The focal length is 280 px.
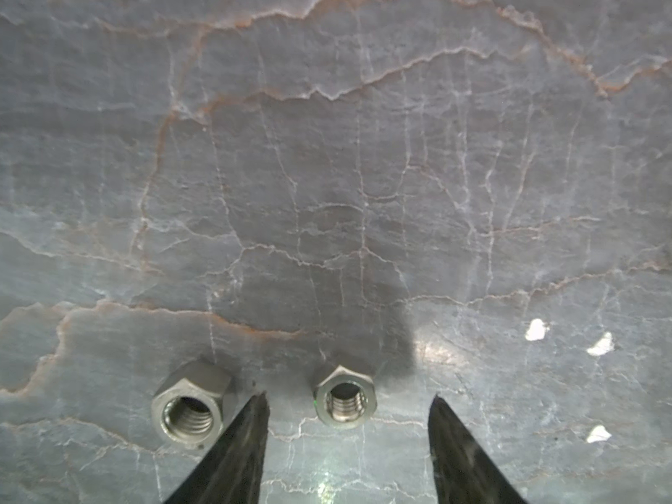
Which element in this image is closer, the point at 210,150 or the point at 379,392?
the point at 210,150

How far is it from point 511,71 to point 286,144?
0.071 meters

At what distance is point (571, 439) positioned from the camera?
116 millimetres

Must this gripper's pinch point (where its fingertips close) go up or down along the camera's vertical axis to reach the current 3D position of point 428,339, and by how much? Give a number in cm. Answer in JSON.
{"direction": "up", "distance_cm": 2.0}

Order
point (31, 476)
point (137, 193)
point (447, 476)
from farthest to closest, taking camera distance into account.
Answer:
point (31, 476) > point (137, 193) > point (447, 476)

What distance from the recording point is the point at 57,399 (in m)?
0.104

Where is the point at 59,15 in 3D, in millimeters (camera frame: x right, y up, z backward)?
(-74, 59, -77)

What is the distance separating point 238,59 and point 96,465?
14.4 cm

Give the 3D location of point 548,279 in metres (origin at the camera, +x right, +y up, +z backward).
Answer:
(0.076, -0.009, -0.099)

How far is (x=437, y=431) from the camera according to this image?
0.252 feet

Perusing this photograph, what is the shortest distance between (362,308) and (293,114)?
0.063 m

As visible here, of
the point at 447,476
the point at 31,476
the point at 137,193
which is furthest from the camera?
the point at 31,476

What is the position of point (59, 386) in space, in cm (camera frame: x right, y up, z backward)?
(-9.6, -4.4, -10.2)

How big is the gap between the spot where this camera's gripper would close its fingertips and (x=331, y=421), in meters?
0.011

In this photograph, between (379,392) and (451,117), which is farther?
(379,392)

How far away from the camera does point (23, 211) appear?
3.49 inches

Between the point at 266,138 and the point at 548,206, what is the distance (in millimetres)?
95

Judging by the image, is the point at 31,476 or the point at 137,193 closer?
the point at 137,193

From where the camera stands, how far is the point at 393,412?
109mm

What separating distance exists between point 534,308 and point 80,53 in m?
0.161

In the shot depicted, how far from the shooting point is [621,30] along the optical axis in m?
0.081

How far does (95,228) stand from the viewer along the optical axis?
0.296 ft

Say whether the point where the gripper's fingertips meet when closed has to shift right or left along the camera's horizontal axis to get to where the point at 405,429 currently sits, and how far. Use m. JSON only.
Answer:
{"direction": "right", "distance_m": 0.024}

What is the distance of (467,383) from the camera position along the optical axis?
0.353 ft

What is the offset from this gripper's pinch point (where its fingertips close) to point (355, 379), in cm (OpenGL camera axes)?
(0.4, 0.8, -0.4)

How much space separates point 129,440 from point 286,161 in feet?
0.369

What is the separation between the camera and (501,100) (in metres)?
0.085
